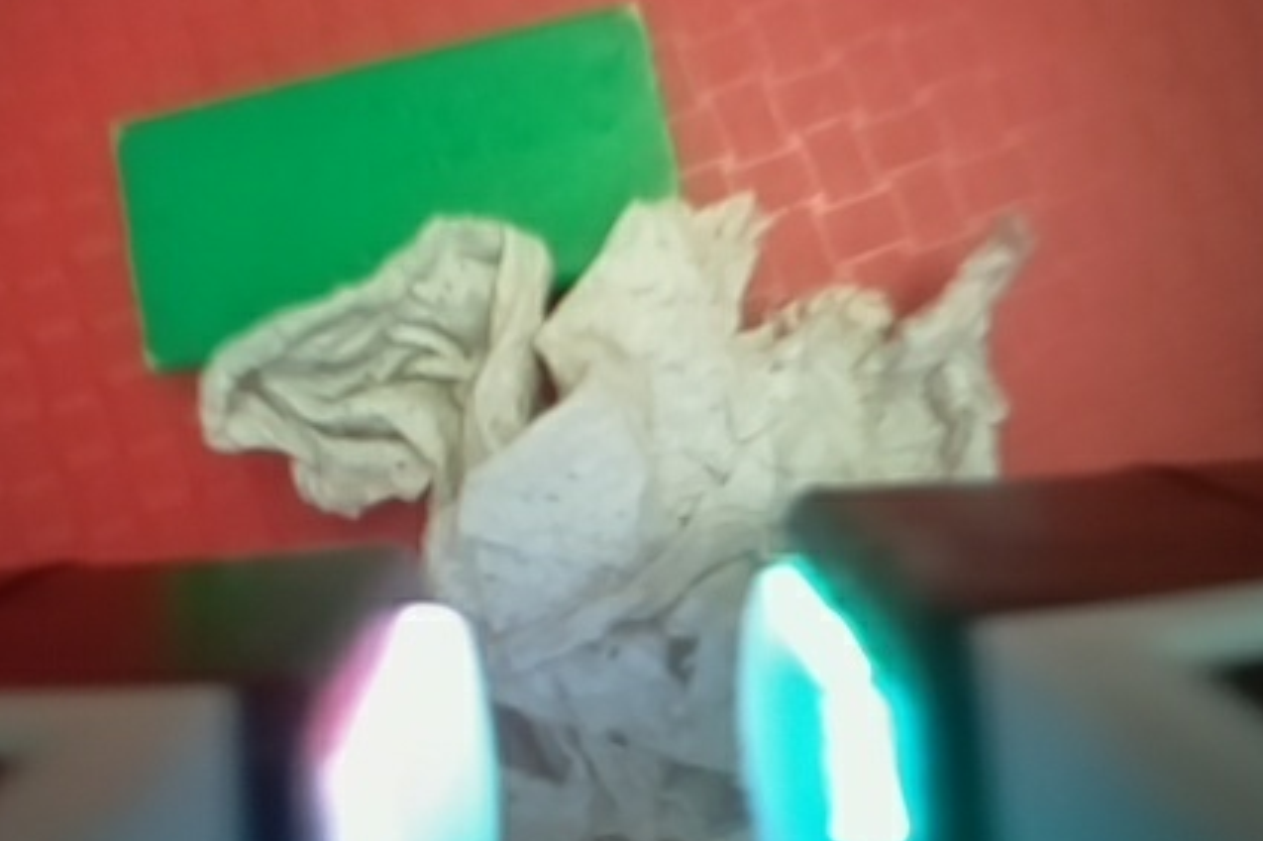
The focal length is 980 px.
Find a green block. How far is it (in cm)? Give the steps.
Pixel: (274, 197)
Opposite edges: (129, 252), (668, 128)
Apparent size = √((668 - 129)² + (252 - 128)²) = 553 px
True size ≈ 6.0 cm
Depth = focal length · true size / apparent size = 980 · 6.0 / 553 = 10.6 cm
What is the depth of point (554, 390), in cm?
10.0
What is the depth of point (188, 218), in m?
0.10
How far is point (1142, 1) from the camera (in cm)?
12.0
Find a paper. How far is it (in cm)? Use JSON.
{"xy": [604, 524], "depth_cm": 9.3}
